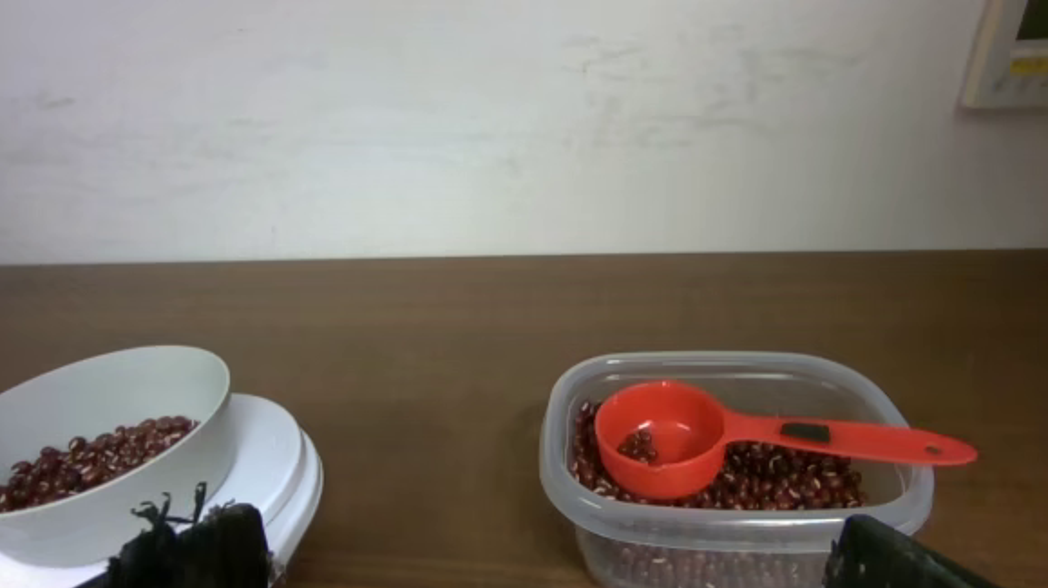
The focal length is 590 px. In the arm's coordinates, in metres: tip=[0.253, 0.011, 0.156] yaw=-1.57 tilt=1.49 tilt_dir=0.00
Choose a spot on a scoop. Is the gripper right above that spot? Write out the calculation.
Scoop: pixel (666, 407)
Spot straight below the gripper: below the picture
Error right in the picture ≈ 0.049 m
Error up in the picture ≈ 0.168 m
Picture right, in the arm's axes = (cos(yaw), sin(yaw)) = (cos(-1.57), sin(-1.57)) = (0.001, -1.000)
Picture up, in the arm's axes = (-sin(yaw), cos(yaw)) = (1.000, 0.001)
Move = error right × picture right + error up × picture up = 0.049 × (0.001, -1.000) + 0.168 × (1.000, 0.001) = (0.168, -0.049) m
Target = tip + move = (0.253, 0.011) + (0.168, -0.049) = (0.421, -0.038) m
Length of the move = √(0.168² + (-0.049)²) = 0.175 m
Lined up (within 0.02 m)? 0.175 ≥ 0.02, so no
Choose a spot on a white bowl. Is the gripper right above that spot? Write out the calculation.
White bowl: pixel (123, 388)
Spot straight below the gripper: below the picture
Error right in the picture ≈ -0.245 m
Error up in the picture ≈ 0.196 m
Picture right, in the arm's axes = (cos(yaw), sin(yaw)) = (cos(-1.57), sin(-1.57)) = (0.001, -1.000)
Picture up, in the arm's axes = (-sin(yaw), cos(yaw)) = (1.000, 0.001)
Move = error right × picture right + error up × picture up = -0.245 × (0.001, -1.000) + 0.196 × (1.000, 0.001) = (0.196, 0.245) m
Target = tip + move = (0.253, 0.011) + (0.196, 0.245) = (0.449, 0.256) m
Length of the move = √(0.196² + 0.245²) = 0.314 m
Lined up (within 0.02 m)? 0.314 ≥ 0.02, so no
